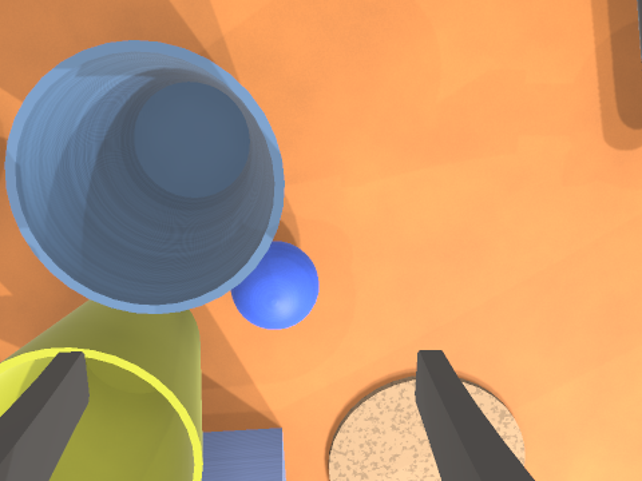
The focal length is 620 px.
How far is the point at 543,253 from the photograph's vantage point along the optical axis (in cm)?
30.3

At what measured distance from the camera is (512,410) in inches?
12.90

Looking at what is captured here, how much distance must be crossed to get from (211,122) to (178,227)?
0.053m

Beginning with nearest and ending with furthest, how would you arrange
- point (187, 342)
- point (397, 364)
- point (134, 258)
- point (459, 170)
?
point (134, 258) < point (187, 342) < point (459, 170) < point (397, 364)

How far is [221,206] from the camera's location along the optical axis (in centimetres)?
26.1

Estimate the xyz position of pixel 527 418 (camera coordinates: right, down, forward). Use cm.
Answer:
(10.8, 9.3, 32.9)

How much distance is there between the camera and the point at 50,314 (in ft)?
0.976

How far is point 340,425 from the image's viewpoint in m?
0.322

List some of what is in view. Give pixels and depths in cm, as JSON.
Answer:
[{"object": "cup", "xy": [145, 177], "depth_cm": 27.3}, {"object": "coaster", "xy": [399, 436], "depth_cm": 32.4}, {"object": "ball", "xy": [278, 289], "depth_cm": 25.9}]

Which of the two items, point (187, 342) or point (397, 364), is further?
point (397, 364)

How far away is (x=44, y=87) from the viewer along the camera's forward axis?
17.1 centimetres

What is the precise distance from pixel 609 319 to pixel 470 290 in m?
0.072

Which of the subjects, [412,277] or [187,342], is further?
[412,277]

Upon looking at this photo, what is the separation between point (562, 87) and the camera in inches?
11.05

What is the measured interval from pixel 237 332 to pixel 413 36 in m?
0.160

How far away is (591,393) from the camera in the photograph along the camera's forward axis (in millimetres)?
327

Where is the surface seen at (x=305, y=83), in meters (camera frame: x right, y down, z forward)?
(-0.007, -0.069, 0.273)

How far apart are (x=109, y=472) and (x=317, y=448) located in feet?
0.366
